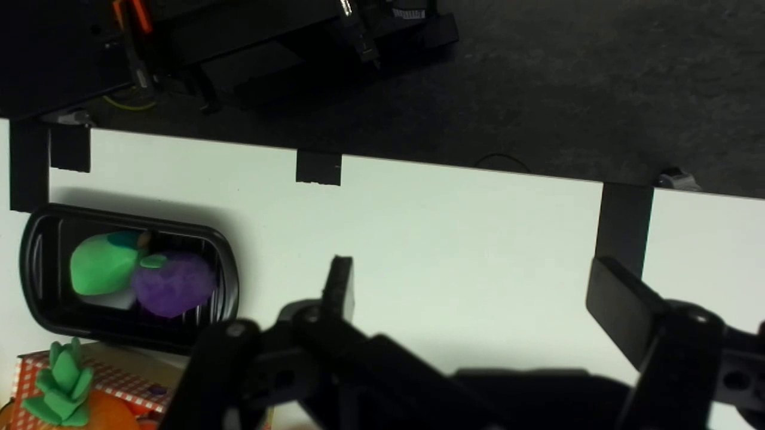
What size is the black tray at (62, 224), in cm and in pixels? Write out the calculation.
Actual size ≈ 25.6 cm
Edge pixels: (20, 262), (238, 297)
Size in the image = sqrt((238 - 20)^2 + (297 - 262)^2) = 221 px
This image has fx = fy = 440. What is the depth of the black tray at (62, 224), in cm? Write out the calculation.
Depth = focal length * actual size / size in the image = 440 * 25.6 / 221 = 51.0 cm
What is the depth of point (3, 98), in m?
0.487
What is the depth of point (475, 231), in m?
0.470
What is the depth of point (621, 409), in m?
0.077
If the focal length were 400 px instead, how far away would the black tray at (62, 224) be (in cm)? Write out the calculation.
Depth = focal length * actual size / size in the image = 400 * 25.6 / 221 = 46.3 cm
